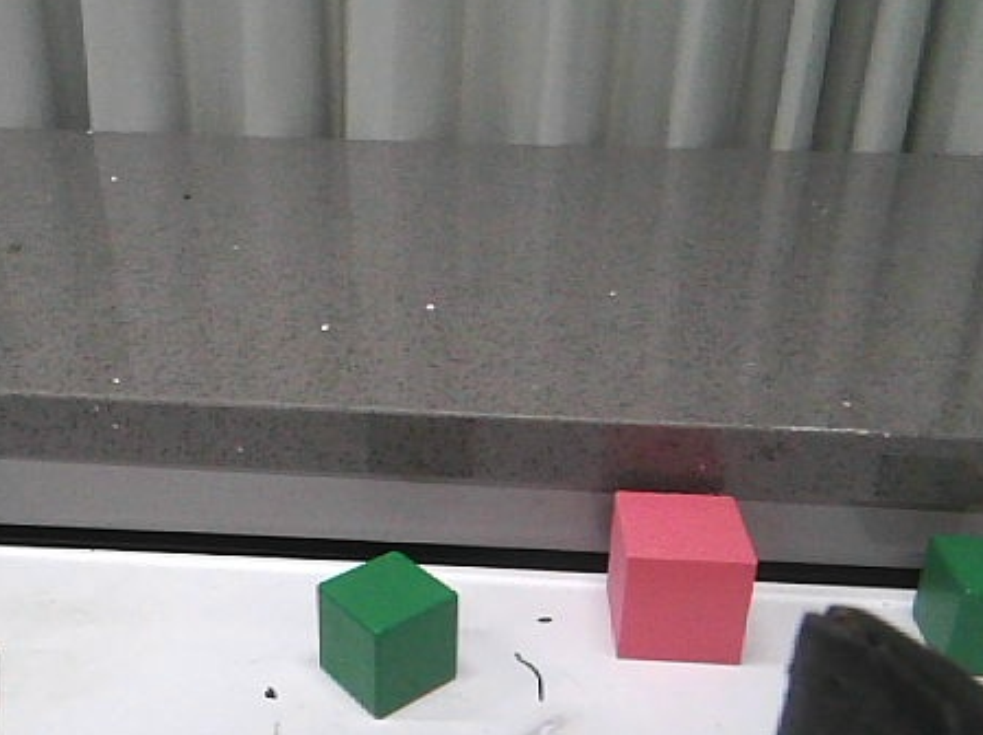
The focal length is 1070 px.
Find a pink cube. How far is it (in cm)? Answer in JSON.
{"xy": [679, 545], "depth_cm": 50.6}
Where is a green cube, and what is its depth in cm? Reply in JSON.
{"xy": [388, 617], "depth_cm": 47.5}
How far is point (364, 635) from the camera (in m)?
0.47
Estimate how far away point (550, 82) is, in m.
1.10
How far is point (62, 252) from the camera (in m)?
0.79
